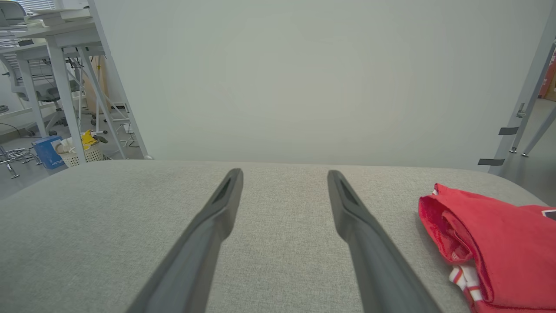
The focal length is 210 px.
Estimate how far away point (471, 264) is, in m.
0.207
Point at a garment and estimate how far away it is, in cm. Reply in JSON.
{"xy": [493, 236], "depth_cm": 21.4}
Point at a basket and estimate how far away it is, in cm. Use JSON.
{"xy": [93, 154], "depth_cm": 135.6}
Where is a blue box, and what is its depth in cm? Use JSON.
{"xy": [45, 144], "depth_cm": 141.2}
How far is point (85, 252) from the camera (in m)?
0.277
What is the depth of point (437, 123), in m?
0.564
